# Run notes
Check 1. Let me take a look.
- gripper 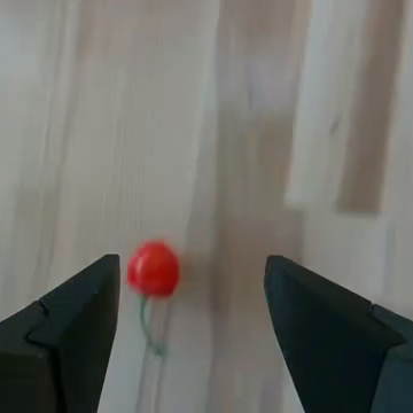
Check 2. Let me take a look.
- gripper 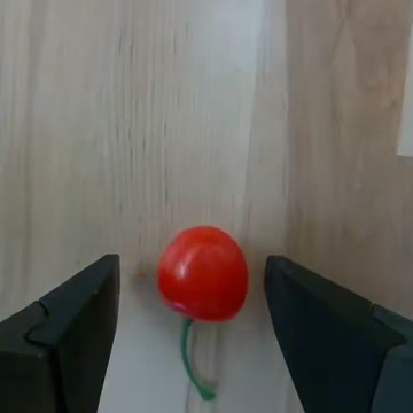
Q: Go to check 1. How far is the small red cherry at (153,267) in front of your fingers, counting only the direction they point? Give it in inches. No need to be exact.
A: 2 in
